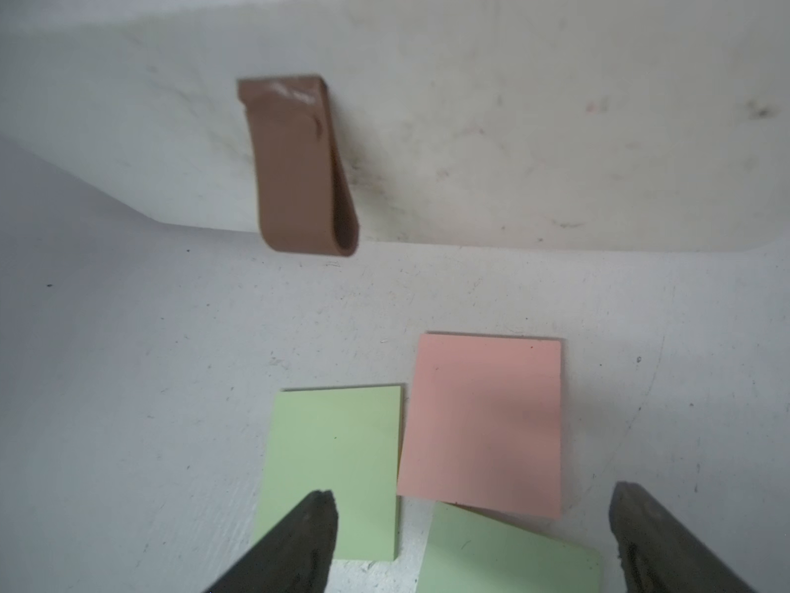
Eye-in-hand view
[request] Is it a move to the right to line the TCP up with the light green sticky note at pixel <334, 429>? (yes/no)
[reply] No
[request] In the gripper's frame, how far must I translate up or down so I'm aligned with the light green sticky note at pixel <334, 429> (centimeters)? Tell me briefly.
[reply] Shift 4.6 cm down.
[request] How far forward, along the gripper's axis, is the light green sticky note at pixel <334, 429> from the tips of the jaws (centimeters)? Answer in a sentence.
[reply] The light green sticky note at pixel <334, 429> is 7.0 cm ahead.
